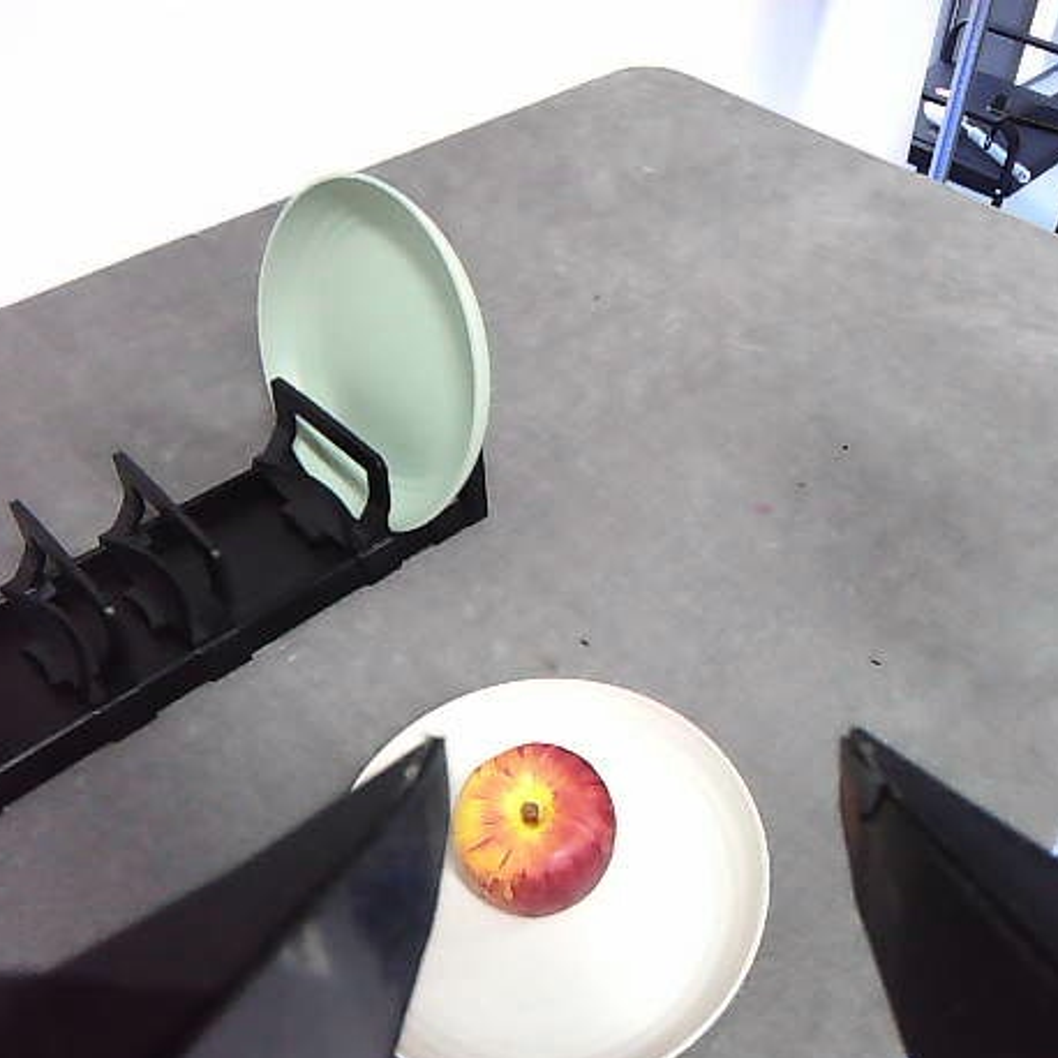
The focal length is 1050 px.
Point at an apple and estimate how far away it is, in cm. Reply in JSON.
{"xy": [532, 814], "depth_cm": 48.0}
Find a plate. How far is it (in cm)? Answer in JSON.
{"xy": [368, 310], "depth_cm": 61.6}
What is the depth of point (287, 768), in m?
0.532
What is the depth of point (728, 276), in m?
0.860
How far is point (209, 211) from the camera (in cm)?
86.8
